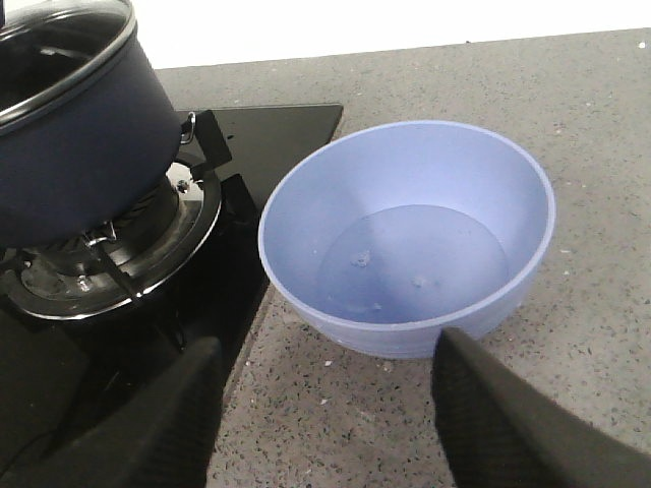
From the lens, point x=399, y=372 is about 270 millimetres away.
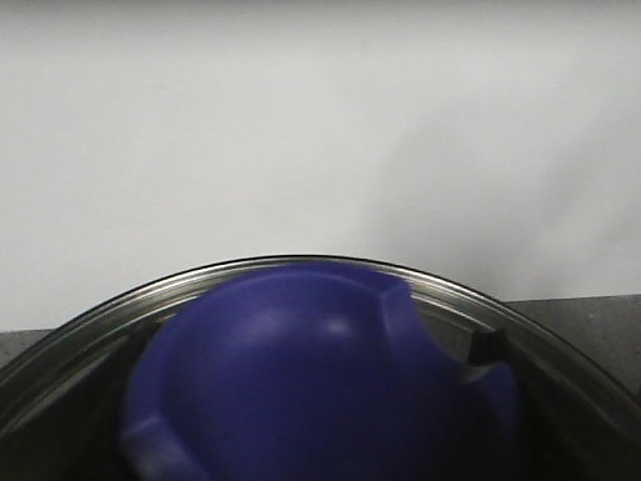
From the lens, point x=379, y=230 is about 463 millimetres away.
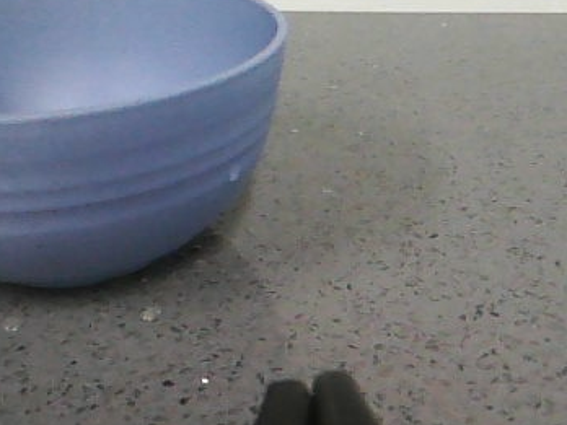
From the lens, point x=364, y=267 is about 266 millimetres away.
